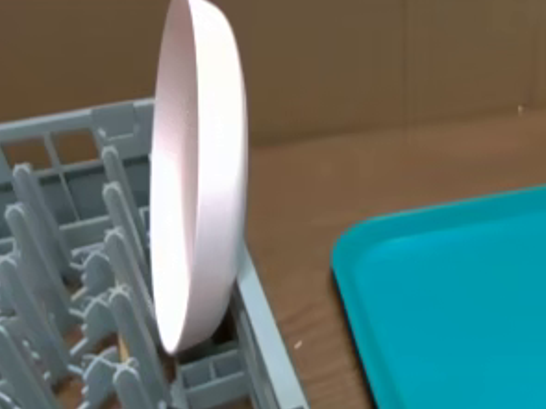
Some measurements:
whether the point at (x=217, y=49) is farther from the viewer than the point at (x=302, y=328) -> No
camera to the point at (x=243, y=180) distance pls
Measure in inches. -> About 10.0 inches
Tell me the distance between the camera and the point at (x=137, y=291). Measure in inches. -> About 13.8 inches
